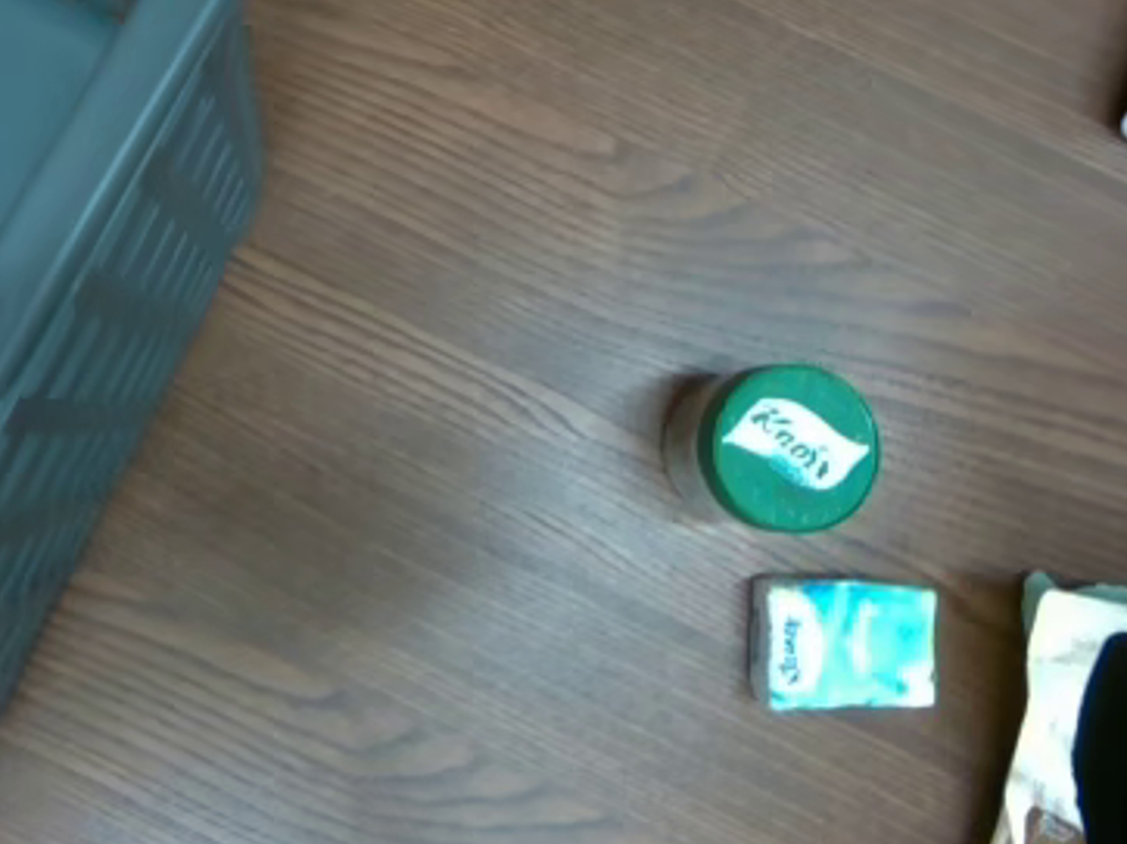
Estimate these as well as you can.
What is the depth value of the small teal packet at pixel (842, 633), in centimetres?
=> approximately 43.5 centimeters
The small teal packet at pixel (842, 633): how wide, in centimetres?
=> approximately 5.2 centimeters
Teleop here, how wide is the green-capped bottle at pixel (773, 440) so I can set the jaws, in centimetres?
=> approximately 6.3 centimeters
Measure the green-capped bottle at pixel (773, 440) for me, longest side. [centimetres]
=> approximately 9.0 centimeters
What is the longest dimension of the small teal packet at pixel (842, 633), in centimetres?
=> approximately 7.7 centimeters
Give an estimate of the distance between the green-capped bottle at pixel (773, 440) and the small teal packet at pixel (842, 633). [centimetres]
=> approximately 11.0 centimeters
